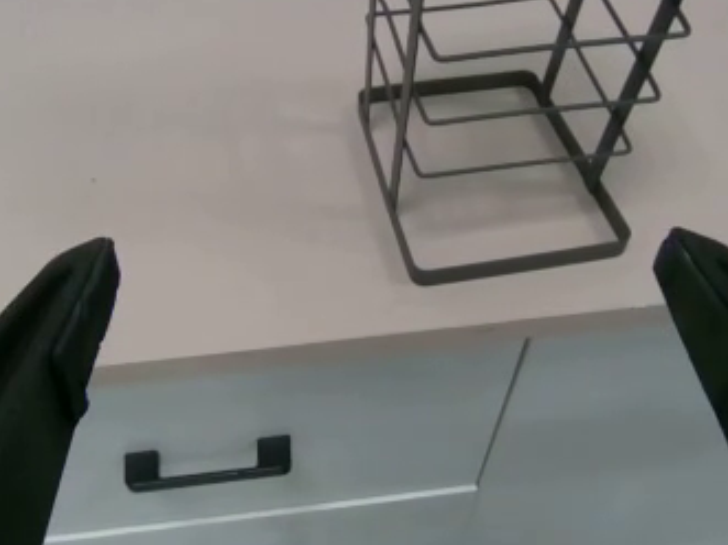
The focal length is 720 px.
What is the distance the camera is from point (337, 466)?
48.3 centimetres

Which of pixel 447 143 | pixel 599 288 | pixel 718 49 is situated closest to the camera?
pixel 599 288

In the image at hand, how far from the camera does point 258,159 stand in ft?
1.418

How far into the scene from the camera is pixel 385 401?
42.4 centimetres

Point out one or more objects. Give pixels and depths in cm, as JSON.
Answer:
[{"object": "drawers", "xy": [207, 466], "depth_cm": 46.0}]

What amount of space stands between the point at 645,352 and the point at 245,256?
232mm

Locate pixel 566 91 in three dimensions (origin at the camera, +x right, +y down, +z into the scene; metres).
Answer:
(0.130, -0.117, 0.479)

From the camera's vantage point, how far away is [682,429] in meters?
0.514

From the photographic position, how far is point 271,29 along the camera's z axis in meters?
0.530

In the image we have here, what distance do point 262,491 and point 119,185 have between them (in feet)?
0.756

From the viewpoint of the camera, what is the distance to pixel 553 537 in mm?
666

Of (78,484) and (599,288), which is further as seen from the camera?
(78,484)

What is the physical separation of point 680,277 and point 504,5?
1.579 ft

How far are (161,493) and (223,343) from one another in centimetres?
19.3

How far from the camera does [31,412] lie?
9.0 centimetres

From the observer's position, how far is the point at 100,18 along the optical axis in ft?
1.780

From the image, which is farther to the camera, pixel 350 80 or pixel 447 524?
pixel 447 524

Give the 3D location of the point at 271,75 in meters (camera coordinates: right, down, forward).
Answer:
(-0.062, -0.130, 0.489)
